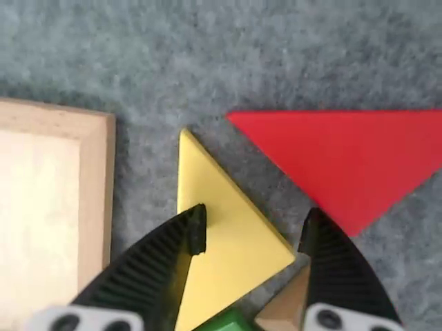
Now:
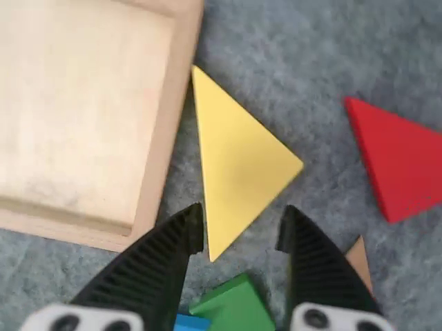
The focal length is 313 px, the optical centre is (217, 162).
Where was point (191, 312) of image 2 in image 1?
out of view
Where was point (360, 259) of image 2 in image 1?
hidden
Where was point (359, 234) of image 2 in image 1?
hidden
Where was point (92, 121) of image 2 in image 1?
out of view
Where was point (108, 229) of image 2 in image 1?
out of view
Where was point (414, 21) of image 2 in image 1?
out of view
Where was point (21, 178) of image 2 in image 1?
out of view
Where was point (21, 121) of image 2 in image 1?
out of view
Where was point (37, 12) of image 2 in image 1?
out of view
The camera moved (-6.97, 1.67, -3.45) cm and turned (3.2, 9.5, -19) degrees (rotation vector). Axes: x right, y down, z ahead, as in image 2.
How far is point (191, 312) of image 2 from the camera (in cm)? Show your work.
In image 1: out of view, so can't triangulate
Depth ≈ 16.8 cm
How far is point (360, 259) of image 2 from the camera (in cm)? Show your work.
In image 1: hidden, so can't triangulate
Depth ≈ 16.9 cm
